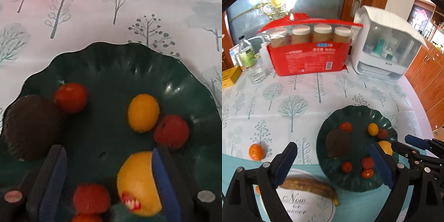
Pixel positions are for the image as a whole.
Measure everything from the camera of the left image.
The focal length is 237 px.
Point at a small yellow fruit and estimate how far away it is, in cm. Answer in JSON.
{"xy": [143, 112], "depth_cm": 21.6}
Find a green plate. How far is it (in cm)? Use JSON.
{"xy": [208, 102], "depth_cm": 21.2}
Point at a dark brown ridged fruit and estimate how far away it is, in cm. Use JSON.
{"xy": [33, 127], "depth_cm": 21.1}
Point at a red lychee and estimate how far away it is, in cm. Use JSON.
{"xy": [91, 199], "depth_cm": 19.1}
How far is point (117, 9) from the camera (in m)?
0.321
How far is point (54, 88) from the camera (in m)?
0.268
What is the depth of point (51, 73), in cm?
27.1
